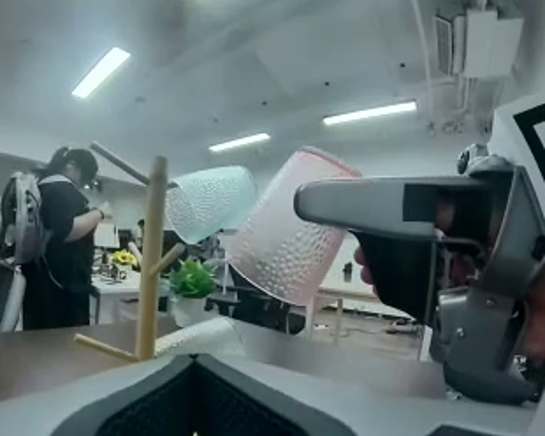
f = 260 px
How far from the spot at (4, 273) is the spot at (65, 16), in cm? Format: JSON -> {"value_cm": 322.2}
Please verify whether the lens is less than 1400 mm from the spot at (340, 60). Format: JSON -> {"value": false}
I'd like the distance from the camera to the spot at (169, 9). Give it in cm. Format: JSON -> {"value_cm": 239.3}
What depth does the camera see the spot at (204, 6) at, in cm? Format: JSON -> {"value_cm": 242.5}
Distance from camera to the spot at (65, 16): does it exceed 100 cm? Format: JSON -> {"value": true}
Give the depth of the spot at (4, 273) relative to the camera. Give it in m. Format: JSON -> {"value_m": 0.782}
